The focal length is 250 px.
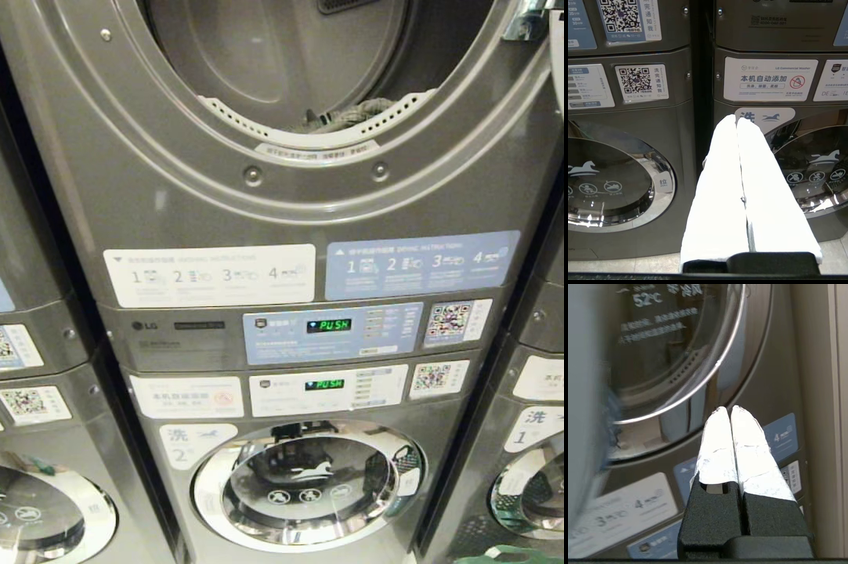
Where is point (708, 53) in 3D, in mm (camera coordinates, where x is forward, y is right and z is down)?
(559, 2, -188)

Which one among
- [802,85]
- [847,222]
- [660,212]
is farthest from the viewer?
[847,222]

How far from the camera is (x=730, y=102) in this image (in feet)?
1.958

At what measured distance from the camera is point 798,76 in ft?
1.788

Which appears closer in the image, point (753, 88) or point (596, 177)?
point (753, 88)

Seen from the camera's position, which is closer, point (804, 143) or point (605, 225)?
point (804, 143)

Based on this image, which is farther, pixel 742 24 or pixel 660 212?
pixel 660 212

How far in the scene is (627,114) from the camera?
0.594 meters

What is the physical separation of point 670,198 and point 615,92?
1.461 ft

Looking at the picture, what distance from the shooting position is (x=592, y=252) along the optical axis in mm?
1113

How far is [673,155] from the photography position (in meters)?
0.725

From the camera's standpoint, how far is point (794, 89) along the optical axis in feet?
1.869

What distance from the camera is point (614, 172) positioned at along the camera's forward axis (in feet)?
2.489

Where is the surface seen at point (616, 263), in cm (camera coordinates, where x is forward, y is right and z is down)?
(117.6, -42.3, 57.0)

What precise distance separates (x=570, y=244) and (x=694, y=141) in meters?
0.750

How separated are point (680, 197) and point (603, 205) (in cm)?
26.3

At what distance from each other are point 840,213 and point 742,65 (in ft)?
2.710

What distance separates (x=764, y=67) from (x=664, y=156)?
36.5cm

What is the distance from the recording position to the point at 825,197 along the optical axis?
0.935m

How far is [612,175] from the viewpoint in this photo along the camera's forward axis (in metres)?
0.770

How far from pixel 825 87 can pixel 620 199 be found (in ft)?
2.319

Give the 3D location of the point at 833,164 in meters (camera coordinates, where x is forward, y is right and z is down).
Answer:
(0.803, 0.403, 0.078)

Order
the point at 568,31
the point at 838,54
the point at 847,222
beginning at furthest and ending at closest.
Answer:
1. the point at 847,222
2. the point at 838,54
3. the point at 568,31
